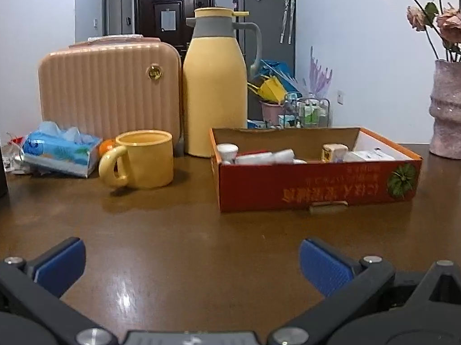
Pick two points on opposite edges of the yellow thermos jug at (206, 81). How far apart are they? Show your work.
Physical size ~ 13.5 cm
Opposite edges: (183, 80), (247, 85)
Size in pixels = sqrt((247 - 183)**2 + (85 - 80)**2) = 64 px
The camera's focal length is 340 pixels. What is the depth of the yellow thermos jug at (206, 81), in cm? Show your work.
Distance from the camera = focal length * physical size / size in pixels = 340 * 13.5 / 64 = 71.7 cm
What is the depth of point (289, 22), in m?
3.021
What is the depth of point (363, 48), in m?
1.611
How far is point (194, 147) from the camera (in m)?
0.718
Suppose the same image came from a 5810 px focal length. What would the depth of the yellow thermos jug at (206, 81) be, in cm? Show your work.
Distance from the camera = focal length * physical size / size in pixels = 5810 * 13.5 / 64 = 1225.5 cm
